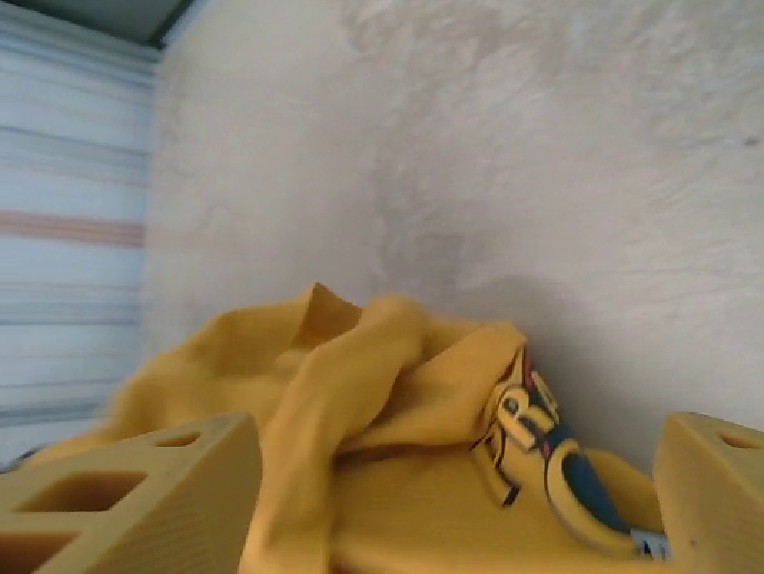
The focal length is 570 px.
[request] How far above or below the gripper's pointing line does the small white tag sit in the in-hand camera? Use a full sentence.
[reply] In the wrist camera image, the vertical offset of the small white tag from the gripper's pointing line is 0.097 metres down.
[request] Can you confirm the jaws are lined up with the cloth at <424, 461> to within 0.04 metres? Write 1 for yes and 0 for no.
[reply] 0
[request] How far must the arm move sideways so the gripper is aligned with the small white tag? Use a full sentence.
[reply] Compared with the fingertips, the small white tag sits off to the side by 0.062 metres to the right.
